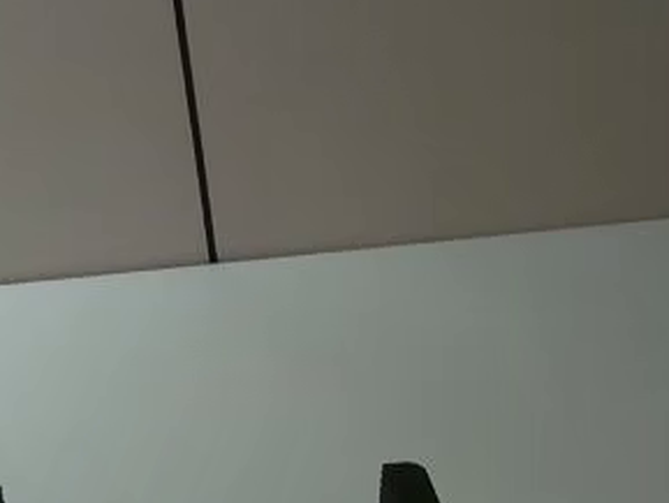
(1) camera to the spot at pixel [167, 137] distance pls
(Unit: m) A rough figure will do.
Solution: roughly 0.50 m
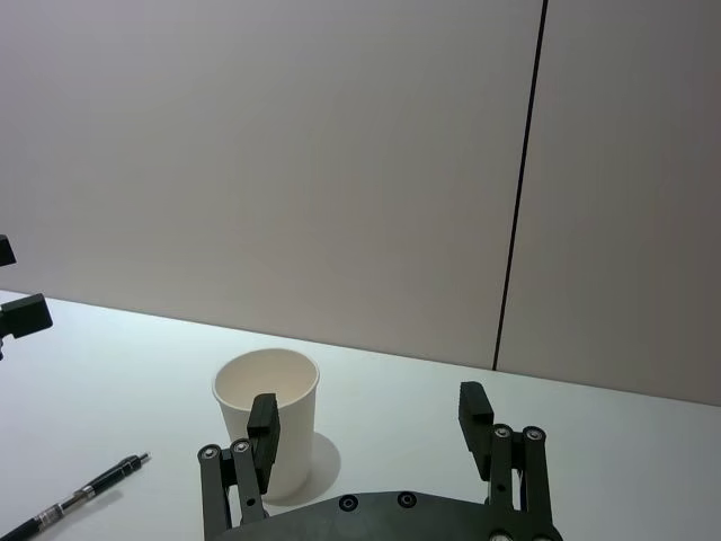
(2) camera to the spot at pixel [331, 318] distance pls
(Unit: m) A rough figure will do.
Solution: roughly 0.64 m
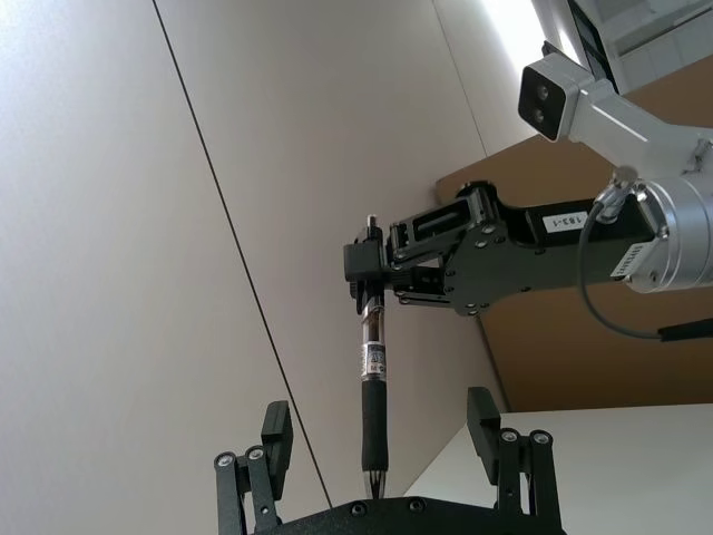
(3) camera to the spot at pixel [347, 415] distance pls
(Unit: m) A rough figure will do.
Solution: roughly 0.71 m
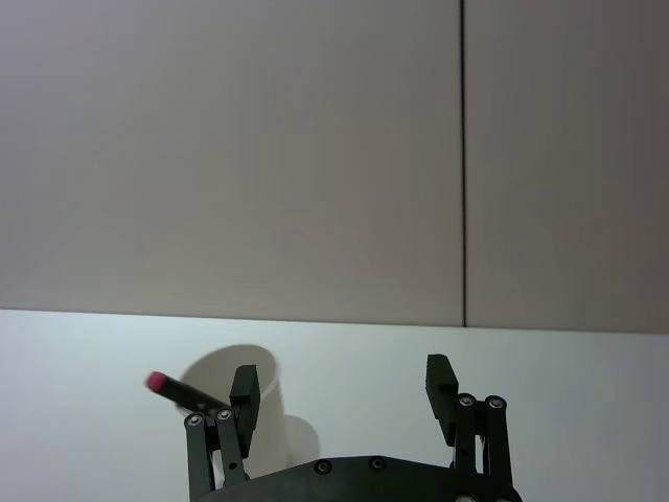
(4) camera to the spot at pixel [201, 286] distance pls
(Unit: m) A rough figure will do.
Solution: roughly 0.62 m
